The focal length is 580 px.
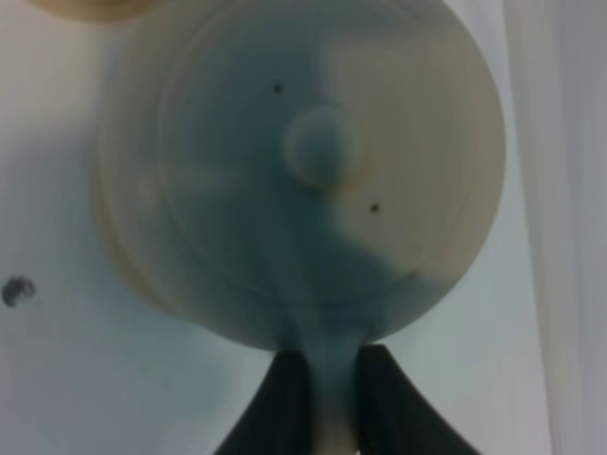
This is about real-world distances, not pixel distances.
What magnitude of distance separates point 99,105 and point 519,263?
28.8cm

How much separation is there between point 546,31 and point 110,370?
278 millimetres

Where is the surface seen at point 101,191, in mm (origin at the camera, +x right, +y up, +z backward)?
(-66, 12, -188)

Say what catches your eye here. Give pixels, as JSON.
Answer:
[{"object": "brown teapot", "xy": [313, 180]}]

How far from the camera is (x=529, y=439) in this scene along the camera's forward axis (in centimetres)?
43.3

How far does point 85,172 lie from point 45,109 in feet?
0.074

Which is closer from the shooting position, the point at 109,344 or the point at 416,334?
the point at 109,344

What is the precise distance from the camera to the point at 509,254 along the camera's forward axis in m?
0.369

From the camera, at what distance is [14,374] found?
7.48 inches

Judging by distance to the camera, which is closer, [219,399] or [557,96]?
[219,399]

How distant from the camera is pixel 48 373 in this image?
0.198m

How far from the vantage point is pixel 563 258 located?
401 mm

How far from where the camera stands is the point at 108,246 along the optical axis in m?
0.195

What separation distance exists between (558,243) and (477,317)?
84mm

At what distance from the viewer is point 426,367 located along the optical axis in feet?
1.121

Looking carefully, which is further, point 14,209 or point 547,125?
point 547,125

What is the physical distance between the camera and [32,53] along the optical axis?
0.562 ft

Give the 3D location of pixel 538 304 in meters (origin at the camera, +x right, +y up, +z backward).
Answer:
(0.161, -0.053, -0.403)
